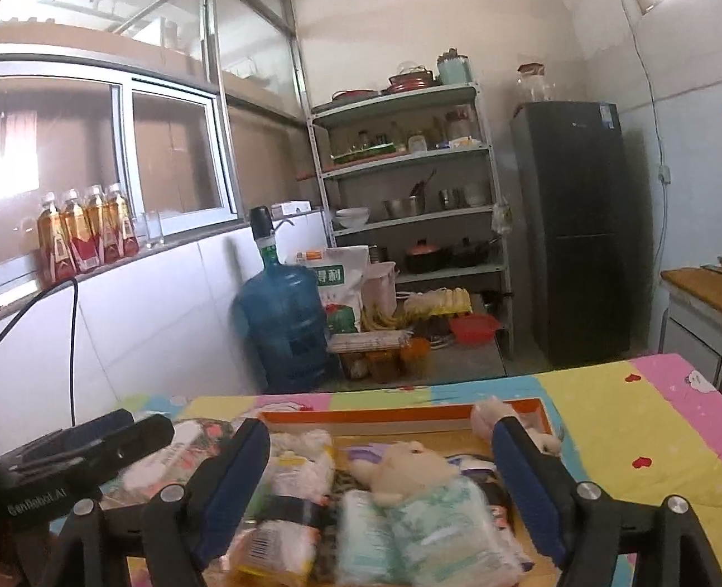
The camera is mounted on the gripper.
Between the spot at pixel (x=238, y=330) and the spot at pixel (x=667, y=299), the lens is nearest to the spot at pixel (x=238, y=330).
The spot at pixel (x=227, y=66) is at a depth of 129.0cm.
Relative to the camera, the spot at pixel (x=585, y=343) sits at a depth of 163.6cm.
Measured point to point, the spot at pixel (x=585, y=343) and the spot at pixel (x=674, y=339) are 96.9cm apart.
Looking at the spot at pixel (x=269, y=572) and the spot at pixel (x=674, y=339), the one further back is the spot at pixel (x=674, y=339).
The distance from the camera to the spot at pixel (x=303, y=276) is 105.3cm.
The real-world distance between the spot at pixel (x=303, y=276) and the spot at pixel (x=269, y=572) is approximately 92.5cm.
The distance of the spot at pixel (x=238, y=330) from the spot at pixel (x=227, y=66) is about 126.6cm.
